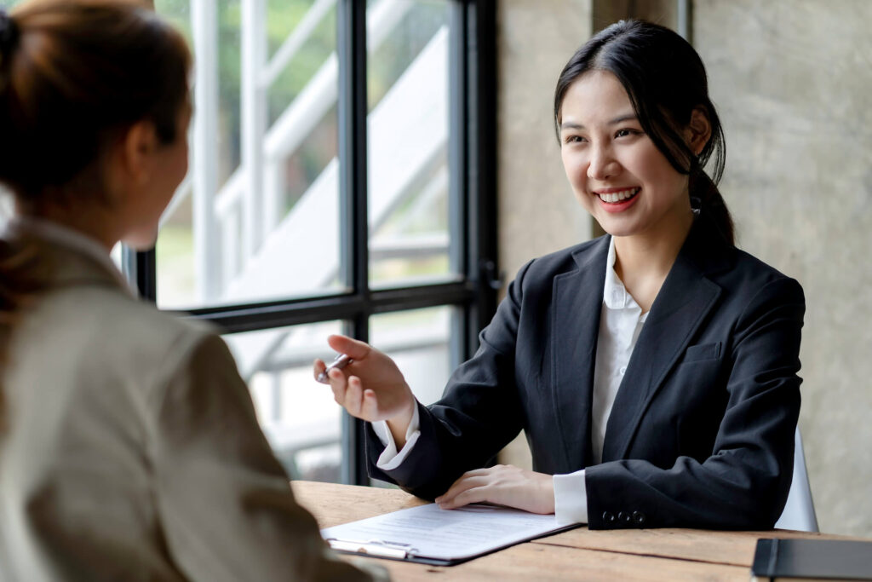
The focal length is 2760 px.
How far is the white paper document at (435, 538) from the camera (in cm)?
295.4
